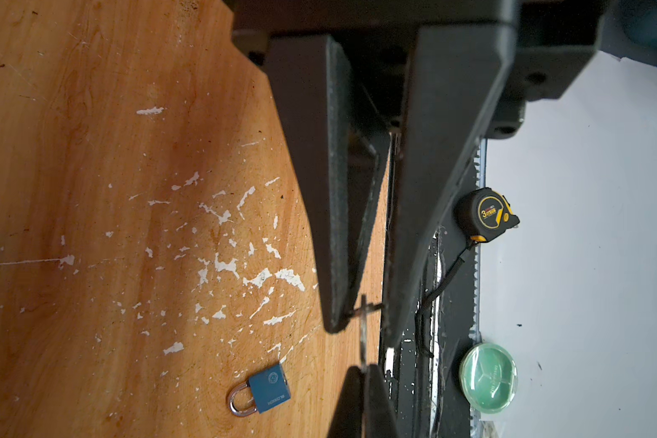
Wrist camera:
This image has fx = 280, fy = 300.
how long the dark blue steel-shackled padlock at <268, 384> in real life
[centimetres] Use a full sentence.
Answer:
The real-world length of the dark blue steel-shackled padlock at <268, 384> comes to approximately 6.6 cm.
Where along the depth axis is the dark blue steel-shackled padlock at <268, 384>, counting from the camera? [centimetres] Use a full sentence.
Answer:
From where the picture was taken, the dark blue steel-shackled padlock at <268, 384> is about 30.8 cm away.
